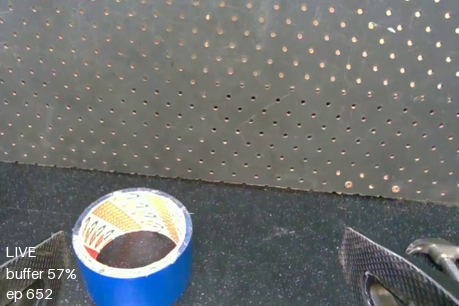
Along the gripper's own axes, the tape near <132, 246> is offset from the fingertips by 0.069 metres to the left, 0.142 metres down and 0.126 metres forward.
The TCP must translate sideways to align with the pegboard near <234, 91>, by 0.026 metres to the right.
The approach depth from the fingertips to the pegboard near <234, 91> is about 0.229 metres.
